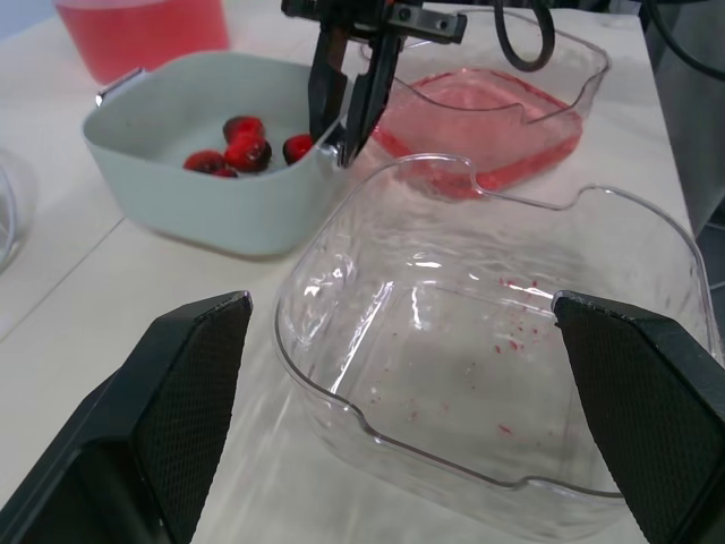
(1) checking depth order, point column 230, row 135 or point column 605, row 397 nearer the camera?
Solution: Point column 605, row 397.
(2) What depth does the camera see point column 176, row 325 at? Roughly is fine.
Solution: 73 mm.
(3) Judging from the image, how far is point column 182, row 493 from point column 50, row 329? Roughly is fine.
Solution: 272 mm.
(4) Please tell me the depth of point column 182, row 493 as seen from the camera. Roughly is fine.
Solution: 66 mm.
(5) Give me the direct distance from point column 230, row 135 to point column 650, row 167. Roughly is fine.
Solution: 345 mm.
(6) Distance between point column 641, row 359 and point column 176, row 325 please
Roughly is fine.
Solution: 76 mm.
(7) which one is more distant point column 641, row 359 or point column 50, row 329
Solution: Point column 50, row 329.
